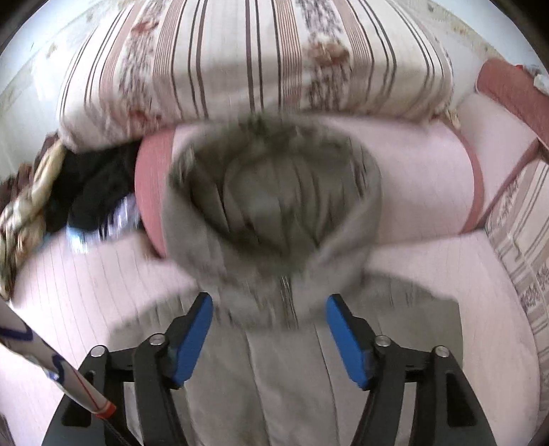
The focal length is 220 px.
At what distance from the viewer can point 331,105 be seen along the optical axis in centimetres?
32.2

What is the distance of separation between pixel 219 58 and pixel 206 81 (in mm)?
41

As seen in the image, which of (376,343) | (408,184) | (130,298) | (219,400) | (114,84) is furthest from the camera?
(408,184)

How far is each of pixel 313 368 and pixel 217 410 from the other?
10.6cm

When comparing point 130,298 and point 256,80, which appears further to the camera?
point 130,298

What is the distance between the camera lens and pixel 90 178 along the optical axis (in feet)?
1.247

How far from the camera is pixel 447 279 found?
0.347 meters

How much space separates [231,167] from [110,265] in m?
0.332

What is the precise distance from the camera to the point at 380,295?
0.296 meters

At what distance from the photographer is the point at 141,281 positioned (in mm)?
345

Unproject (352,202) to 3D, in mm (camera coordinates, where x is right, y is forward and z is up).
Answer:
(104, 277, 28)

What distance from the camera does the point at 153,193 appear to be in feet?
1.118

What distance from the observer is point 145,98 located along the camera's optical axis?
254mm

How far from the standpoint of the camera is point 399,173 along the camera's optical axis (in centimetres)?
35.7

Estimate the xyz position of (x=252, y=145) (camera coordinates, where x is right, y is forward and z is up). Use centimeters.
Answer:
(-2.8, 26.5, 9.9)

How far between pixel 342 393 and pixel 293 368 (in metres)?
0.060

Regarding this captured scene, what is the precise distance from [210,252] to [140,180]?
8.54 inches

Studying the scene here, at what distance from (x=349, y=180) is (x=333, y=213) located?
1.99 inches

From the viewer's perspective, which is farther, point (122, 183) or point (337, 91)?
point (122, 183)

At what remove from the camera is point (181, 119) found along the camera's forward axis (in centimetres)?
31.3

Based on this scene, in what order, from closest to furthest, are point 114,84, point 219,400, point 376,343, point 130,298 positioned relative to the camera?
point 376,343
point 219,400
point 114,84
point 130,298

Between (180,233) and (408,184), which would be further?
(408,184)

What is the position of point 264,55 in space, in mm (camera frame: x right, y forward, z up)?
(-12, 241, 239)
